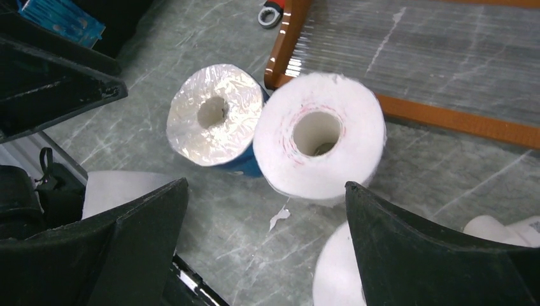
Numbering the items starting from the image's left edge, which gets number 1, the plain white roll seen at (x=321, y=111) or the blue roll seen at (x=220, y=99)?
The blue roll.
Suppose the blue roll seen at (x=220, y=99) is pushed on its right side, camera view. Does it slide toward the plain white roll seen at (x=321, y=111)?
No.
